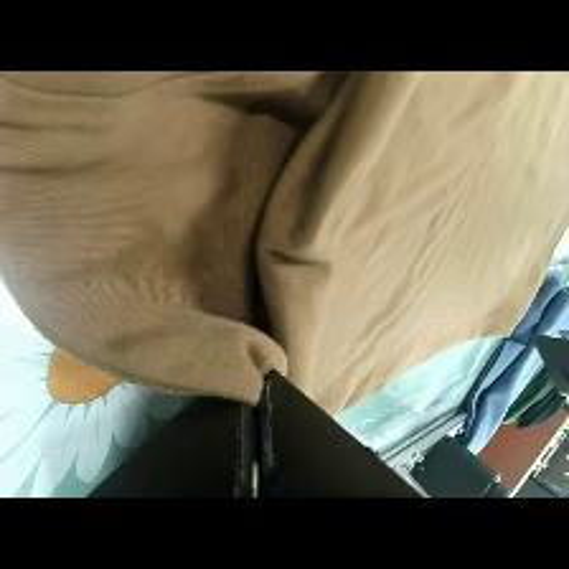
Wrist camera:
<question>Is pixel 21,344 or is pixel 82,445 the farther one from the camera?</question>
<answer>Pixel 82,445.</answer>
<question>Pick the farther one: pixel 461,415 or pixel 74,369.</question>
<answer>Pixel 461,415.</answer>
<question>Give me the direct distance from pixel 128,402 to pixel 21,344. [cm]</question>
<answer>6.2 centimetres.</answer>
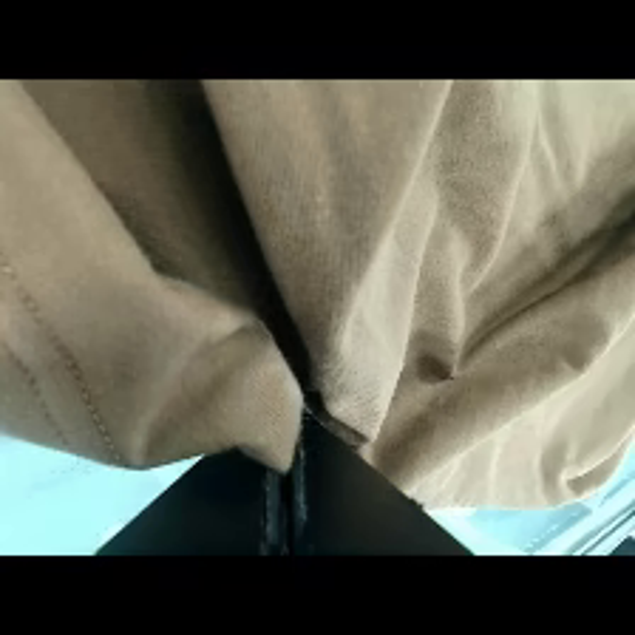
<question>Give me the direct distance from pixel 24,486 to pixel 32,523. [cm]</question>
<answer>1.2 centimetres.</answer>
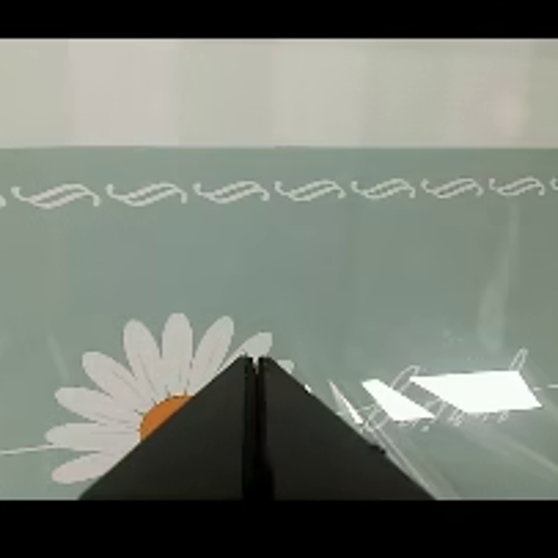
<question>Give me the direct distance from pixel 421,424 to pixel 476,83. [cm]</question>
<answer>17.5 centimetres.</answer>
